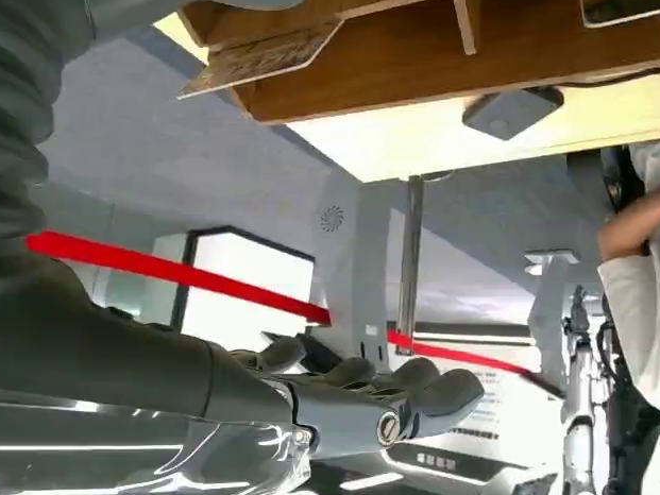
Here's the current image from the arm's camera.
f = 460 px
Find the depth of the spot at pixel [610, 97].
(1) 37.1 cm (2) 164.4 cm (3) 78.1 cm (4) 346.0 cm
1
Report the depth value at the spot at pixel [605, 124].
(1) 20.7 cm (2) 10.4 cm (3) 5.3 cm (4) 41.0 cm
4
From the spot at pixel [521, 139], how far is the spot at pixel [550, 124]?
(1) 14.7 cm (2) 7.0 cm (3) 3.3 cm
3
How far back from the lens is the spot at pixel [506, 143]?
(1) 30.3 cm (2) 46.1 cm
2
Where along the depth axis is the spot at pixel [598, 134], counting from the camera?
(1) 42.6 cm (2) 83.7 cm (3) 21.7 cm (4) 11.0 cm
1
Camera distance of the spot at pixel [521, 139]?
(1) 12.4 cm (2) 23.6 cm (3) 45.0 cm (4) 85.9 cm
3
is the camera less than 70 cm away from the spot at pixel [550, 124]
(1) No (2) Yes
2
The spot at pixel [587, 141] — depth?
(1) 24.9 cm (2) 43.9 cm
2
